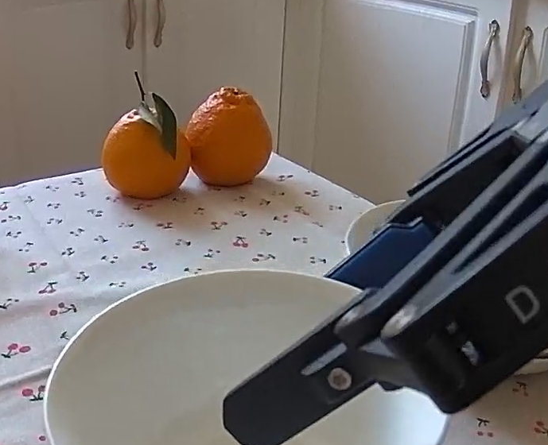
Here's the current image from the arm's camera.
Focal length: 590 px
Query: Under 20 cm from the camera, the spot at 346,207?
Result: no
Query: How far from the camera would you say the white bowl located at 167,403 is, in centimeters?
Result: 17.9 cm
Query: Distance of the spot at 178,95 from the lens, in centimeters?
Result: 135.1 cm
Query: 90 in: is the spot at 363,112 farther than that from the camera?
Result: no
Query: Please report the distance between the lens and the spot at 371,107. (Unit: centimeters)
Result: 128.2 cm
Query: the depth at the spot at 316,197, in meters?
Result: 0.555 m
